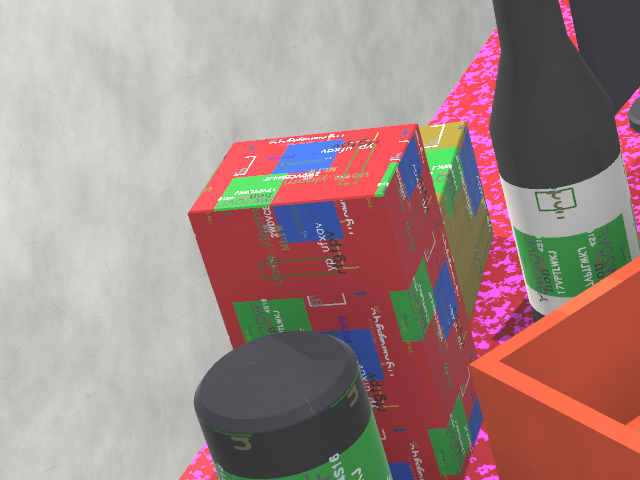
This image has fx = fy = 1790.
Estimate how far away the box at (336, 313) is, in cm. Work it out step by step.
Real size ≈ 11.5 cm
Endpoints: (230, 341), (458, 282)
Size in the image = √((458 - 230)² + (341 - 282)²) = 236 px
Depth = focal length × real size / size in the image = 1790 × 11.5 / 236 = 87.2 cm
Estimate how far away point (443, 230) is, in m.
0.862
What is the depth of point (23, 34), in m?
1.181
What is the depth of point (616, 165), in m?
0.857
